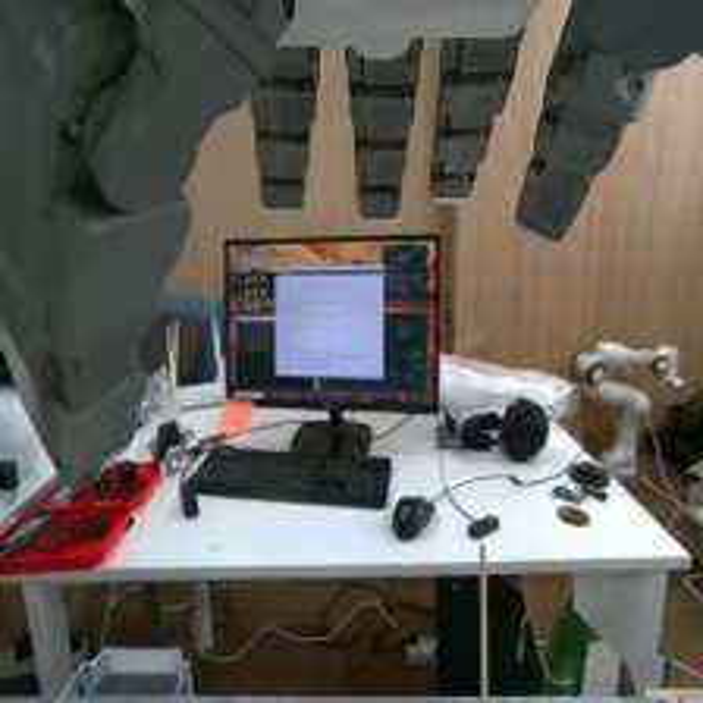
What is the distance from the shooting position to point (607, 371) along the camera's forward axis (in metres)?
2.536

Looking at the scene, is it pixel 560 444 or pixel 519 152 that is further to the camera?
pixel 519 152

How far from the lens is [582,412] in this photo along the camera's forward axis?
8.782ft

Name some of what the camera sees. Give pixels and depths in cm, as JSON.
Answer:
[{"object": "monitor", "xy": [334, 321], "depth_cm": 105.3}]

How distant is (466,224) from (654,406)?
4.945 feet

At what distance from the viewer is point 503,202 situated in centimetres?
239.5

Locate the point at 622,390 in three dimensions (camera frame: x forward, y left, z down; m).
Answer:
(2.414, -1.510, 0.174)

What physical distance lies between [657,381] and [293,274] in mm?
2586

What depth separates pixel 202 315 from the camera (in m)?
2.348

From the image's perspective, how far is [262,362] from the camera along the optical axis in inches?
42.63

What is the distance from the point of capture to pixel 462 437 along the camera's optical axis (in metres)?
1.072

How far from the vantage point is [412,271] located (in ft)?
3.354

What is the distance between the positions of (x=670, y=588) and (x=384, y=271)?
1715 mm

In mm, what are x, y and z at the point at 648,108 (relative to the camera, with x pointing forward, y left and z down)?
(2413, -1654, -1031)

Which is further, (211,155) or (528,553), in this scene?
(211,155)

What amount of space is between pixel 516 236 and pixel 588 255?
1.476ft

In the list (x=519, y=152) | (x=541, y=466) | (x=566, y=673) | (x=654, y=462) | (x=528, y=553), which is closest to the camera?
(x=528, y=553)

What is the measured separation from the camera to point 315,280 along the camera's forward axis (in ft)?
3.465
